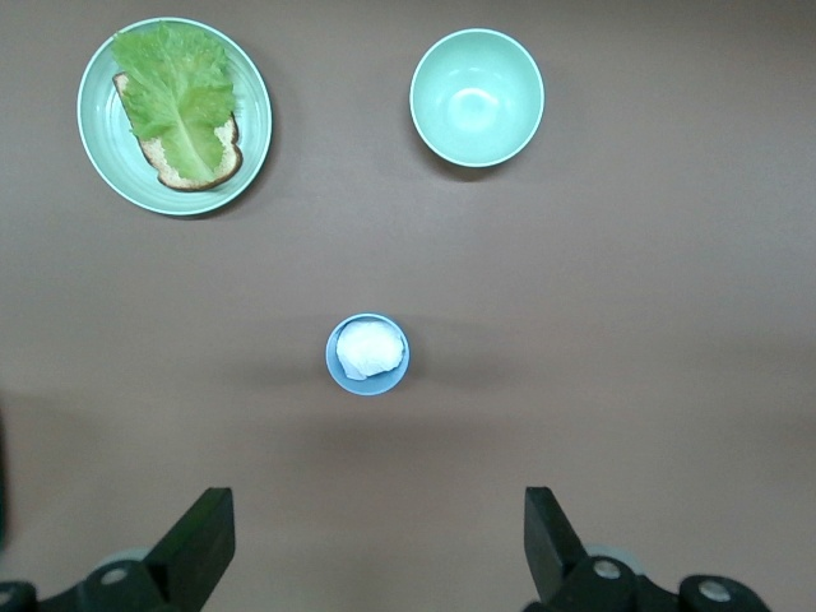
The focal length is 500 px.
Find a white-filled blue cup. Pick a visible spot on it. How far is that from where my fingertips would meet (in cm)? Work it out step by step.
Where the fingertips would meet: pixel (381, 498), depth ≈ 16.4 cm
White-filled blue cup: pixel (375, 385), depth ≈ 51.7 cm
Ahead = object depth - fingertip depth = 51.7 - 16.4 = 35.3 cm
Right of the fingertips ≈ -2.8 cm
Down from the fingertips ≈ 1.5 cm
Distance = sqrt(ahead^2 + right^2 + down^2) = sqrt(35.3^2 + (-2.8)^2 + 1.5^2) = 35.4 cm
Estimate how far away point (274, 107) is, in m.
0.539
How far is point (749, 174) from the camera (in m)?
0.564
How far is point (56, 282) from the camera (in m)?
0.551
